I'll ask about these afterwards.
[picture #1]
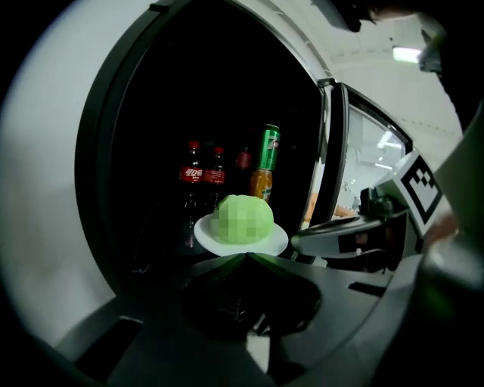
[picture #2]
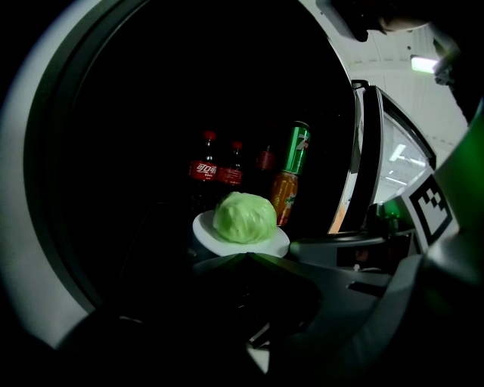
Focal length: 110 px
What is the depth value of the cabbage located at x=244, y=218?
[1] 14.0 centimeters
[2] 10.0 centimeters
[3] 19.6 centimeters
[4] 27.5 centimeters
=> 1
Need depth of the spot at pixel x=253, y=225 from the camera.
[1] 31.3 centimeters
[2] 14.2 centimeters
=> 2
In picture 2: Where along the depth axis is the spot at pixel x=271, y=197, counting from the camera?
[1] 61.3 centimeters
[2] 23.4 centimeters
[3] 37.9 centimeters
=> 2
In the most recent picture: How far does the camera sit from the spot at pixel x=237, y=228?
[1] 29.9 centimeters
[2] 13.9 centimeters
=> 2
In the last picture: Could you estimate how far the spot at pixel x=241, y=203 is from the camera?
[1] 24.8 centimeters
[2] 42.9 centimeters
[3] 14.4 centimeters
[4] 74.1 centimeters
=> 3
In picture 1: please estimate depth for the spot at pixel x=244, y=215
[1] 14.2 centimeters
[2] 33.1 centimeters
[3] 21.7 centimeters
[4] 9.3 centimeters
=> 1
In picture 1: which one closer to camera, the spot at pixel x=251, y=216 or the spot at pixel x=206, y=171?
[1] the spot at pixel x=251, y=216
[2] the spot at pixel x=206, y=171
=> 1
